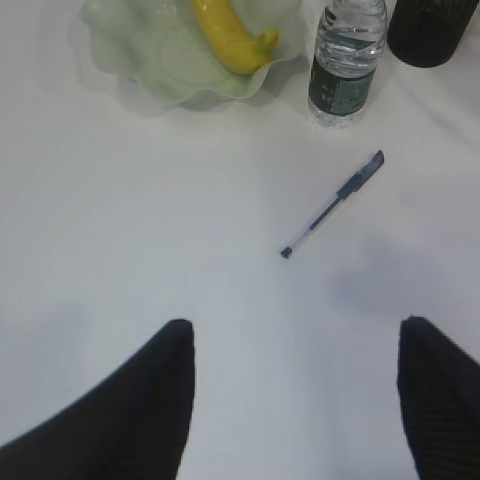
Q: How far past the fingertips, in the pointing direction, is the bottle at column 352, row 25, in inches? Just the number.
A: 13.1
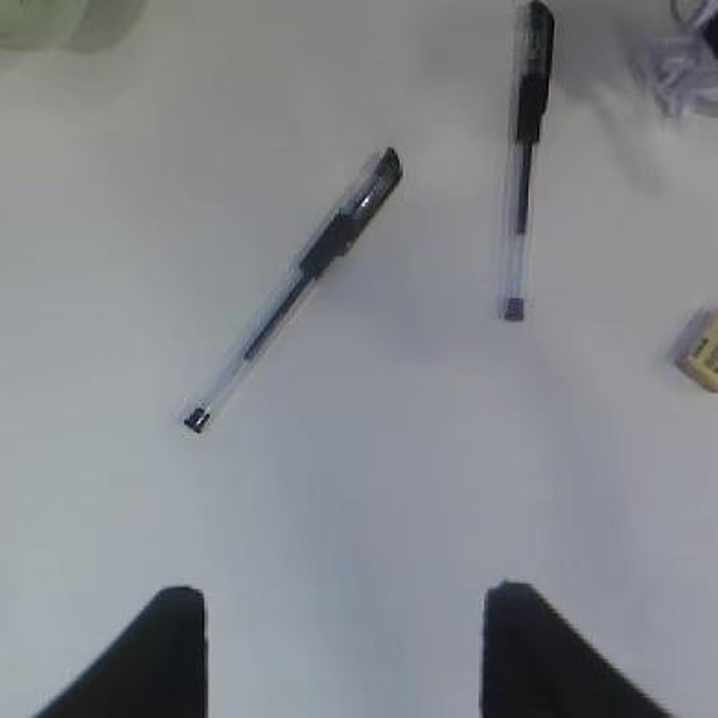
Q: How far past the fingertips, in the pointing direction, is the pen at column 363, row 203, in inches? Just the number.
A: 11.6
